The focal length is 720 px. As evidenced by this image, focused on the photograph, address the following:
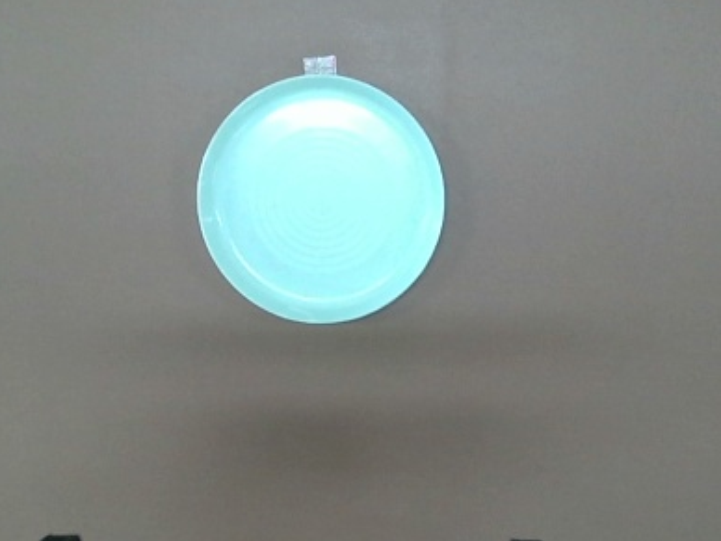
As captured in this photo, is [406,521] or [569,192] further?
[406,521]

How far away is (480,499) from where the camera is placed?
1.920ft

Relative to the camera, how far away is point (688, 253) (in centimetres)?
55.6

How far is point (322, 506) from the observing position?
0.59m

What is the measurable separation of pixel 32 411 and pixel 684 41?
584mm

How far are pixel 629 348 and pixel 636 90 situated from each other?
7.75 inches

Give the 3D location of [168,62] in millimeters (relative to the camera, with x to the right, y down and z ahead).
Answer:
(-146, -157, 543)

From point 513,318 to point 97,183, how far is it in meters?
0.34

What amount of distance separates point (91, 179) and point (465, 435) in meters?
0.36

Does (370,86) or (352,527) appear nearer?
(370,86)

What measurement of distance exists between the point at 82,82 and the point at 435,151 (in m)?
0.27

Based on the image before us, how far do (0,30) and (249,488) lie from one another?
1.338 ft

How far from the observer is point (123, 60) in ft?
1.78

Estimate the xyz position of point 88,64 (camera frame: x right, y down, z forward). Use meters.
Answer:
(-0.207, -0.157, 0.544)

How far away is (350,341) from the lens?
1.869ft

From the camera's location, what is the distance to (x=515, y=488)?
1.914 ft

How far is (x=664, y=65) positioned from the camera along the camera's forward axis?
53.7 centimetres

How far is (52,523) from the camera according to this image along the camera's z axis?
1.950 feet

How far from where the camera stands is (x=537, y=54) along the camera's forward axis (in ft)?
1.76

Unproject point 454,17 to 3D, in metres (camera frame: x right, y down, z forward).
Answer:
(0.069, -0.186, 0.535)
